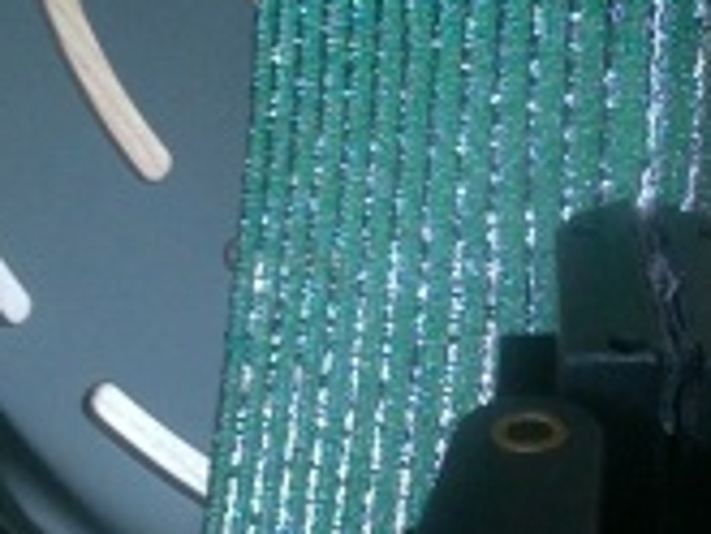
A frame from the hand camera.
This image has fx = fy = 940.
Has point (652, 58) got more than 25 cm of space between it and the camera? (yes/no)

no

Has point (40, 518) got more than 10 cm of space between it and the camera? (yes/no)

yes

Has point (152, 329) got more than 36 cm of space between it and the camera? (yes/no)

no

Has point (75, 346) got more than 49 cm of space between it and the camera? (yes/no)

no

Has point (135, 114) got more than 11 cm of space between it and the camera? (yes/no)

yes

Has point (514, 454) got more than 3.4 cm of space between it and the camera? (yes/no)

yes

